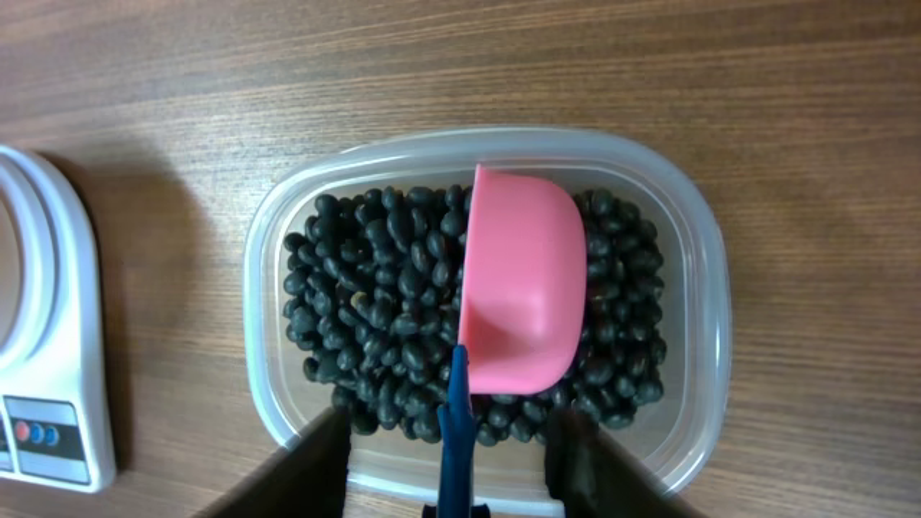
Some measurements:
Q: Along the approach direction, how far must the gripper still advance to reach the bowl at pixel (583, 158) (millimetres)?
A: 64 millimetres
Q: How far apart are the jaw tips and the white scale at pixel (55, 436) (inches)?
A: 12.9 inches
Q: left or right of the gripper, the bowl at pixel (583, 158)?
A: Right
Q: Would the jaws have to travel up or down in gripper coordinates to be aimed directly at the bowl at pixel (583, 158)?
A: Up
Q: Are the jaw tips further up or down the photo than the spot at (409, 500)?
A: Up
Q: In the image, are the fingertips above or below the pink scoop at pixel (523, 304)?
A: Below
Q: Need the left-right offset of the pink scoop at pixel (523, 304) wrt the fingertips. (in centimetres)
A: 1.8 centimetres right
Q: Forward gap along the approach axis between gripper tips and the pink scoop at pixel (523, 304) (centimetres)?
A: 3.6 centimetres
